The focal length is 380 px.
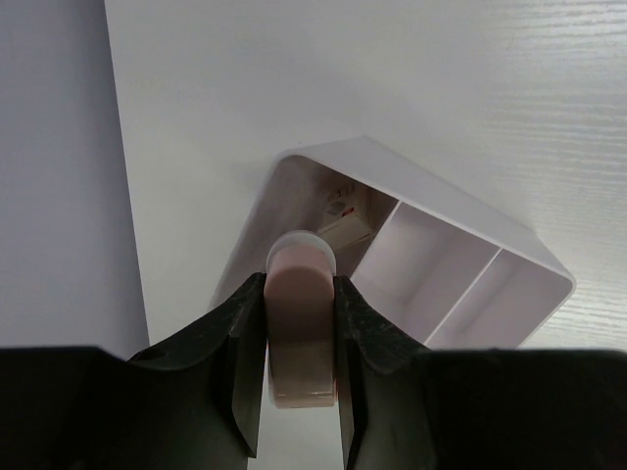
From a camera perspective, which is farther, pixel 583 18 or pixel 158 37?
pixel 158 37

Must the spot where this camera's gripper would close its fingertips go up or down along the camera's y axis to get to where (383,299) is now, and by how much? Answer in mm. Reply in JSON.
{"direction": "down", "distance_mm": 28}

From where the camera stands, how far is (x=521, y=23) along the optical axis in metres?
0.21

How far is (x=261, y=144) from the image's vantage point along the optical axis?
0.28 meters

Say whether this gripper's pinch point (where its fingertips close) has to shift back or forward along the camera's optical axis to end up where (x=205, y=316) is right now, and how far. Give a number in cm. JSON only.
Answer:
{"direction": "back", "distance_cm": 4.9}

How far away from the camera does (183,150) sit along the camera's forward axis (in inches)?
11.73

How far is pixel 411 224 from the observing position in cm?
26.5

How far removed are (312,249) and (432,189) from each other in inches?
4.83

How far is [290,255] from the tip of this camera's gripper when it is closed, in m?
0.03

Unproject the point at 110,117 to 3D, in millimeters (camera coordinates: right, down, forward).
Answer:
(-172, -103, 317)

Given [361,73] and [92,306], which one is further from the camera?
[92,306]

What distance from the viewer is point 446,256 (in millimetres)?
259

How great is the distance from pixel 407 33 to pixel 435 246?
137 mm

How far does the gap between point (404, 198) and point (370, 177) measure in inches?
0.62

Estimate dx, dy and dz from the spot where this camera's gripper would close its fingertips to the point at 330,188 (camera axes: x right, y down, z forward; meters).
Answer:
(0.016, -0.053, 0.123)

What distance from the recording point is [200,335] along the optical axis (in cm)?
8.6

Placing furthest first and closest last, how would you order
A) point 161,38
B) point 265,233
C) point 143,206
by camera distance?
point 143,206
point 161,38
point 265,233

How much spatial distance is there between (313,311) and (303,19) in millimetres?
206

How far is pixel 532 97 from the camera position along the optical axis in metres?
0.22

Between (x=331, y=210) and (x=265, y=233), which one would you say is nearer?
(x=265, y=233)

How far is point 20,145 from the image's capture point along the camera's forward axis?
25.9 centimetres

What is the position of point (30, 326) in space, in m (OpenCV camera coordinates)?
(-0.213, 0.064, 0.283)

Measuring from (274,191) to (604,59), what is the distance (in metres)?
0.20

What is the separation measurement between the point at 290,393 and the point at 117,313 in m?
0.30

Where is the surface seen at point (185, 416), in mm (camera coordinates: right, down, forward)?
(-19, 26, 56)

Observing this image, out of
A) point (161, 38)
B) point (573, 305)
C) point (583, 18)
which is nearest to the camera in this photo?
point (583, 18)

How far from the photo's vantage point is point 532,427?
30 mm
